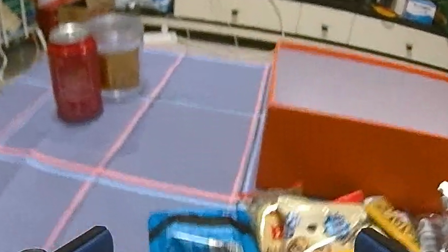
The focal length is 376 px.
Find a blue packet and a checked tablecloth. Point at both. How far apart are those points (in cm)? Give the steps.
Blue packet: at (199, 241), depth ≈ 28.8 cm
Checked tablecloth: at (139, 149), depth ≈ 41.7 cm
Difference across the image ≈ 10.7 cm
Depth difference = 41.7 − 28.8 = 12.9 cm
Straight-line distance = √(difference across the image² + depth difference²) = √(10.7² + 12.9²) = 16.8 cm
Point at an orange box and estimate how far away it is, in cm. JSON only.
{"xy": [379, 149], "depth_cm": 33.2}
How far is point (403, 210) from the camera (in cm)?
37.1
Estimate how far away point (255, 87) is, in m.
0.560
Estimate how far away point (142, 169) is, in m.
0.392
